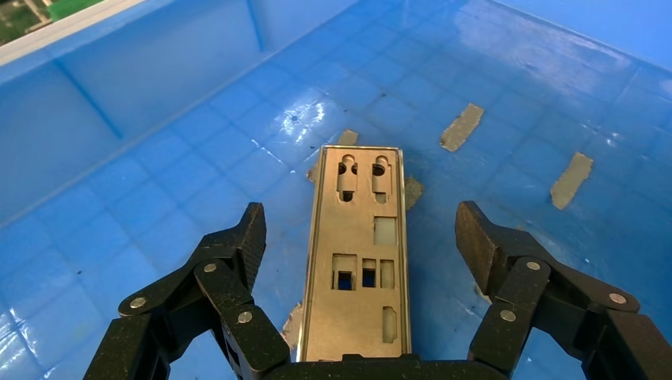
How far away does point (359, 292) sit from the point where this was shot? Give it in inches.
6.1 inches
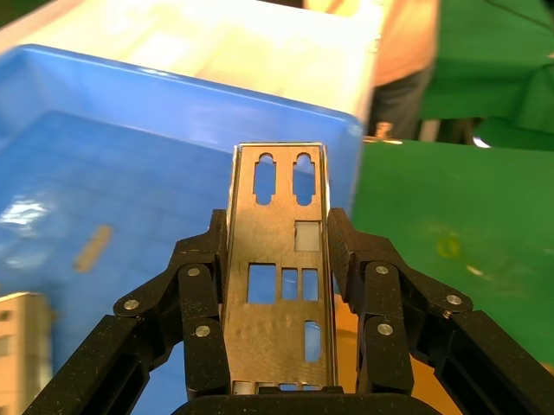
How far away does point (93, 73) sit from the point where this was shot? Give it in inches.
13.7 inches
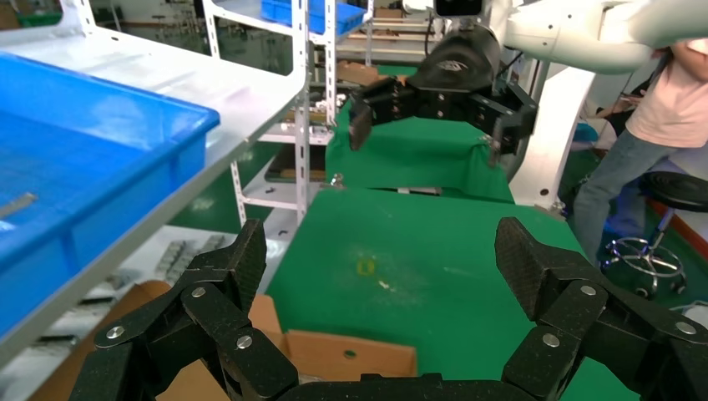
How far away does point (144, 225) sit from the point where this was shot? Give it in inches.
12.4 inches
